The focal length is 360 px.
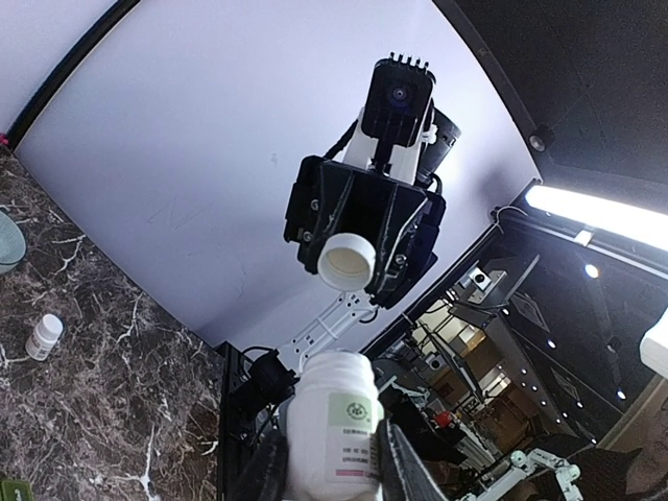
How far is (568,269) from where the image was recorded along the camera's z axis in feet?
11.47

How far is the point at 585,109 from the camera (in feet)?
7.99

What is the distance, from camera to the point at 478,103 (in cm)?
78.0

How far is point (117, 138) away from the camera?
658 millimetres

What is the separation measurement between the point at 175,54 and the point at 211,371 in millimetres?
668

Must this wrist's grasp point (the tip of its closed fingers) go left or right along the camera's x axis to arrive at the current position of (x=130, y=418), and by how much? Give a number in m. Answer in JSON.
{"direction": "left", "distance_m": 0.267}

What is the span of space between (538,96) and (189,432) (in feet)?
10.35

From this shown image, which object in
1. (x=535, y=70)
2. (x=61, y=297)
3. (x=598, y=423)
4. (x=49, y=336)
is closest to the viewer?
(x=49, y=336)

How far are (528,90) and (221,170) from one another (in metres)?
2.74

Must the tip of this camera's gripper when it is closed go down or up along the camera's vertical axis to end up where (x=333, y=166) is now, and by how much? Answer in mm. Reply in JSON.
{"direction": "up", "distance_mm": 106}

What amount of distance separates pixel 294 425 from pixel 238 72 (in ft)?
2.44

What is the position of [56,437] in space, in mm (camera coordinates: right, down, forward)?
(-294, 204, 279)

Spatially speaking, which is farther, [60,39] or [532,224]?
[532,224]

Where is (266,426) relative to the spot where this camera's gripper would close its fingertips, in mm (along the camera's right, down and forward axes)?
(-118, 291, 556)

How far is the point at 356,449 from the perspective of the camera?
0.257 feet

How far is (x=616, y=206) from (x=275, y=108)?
2.308 feet

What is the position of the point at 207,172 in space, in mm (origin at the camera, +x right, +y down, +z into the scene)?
(-250, -168, 720)

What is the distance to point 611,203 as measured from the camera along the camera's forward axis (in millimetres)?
511

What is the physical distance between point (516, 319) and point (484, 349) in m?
0.76

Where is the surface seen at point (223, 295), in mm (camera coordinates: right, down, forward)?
(-234, 101, 804)

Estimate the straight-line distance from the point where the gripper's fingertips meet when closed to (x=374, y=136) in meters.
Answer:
0.17

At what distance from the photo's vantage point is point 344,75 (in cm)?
71.0

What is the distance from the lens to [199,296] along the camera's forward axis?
0.79 meters

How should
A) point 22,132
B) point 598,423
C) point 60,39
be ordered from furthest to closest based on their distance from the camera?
point 598,423, point 22,132, point 60,39

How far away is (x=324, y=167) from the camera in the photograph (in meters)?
0.21

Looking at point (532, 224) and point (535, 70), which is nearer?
point (532, 224)

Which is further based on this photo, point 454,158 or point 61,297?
point 454,158
